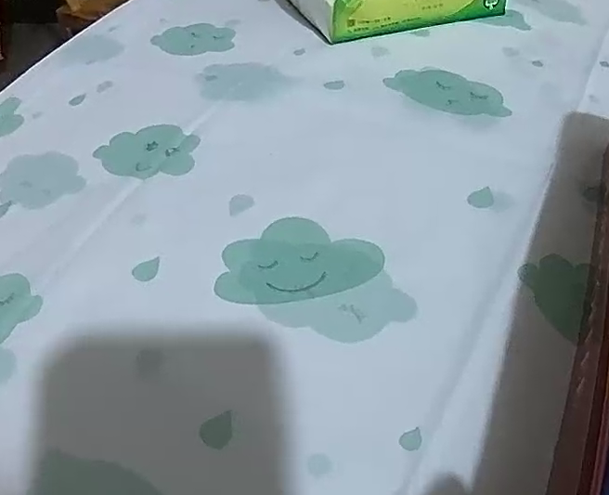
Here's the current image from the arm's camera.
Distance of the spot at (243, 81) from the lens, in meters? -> The depth is 0.336 m.
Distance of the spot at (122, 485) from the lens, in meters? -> The depth is 0.177 m.
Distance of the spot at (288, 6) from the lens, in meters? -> The depth is 0.406 m.
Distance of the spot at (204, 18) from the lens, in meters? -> The depth is 0.411 m.
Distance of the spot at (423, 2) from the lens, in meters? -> The depth is 0.346 m.
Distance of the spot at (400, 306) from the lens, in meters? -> The depth is 0.214 m.
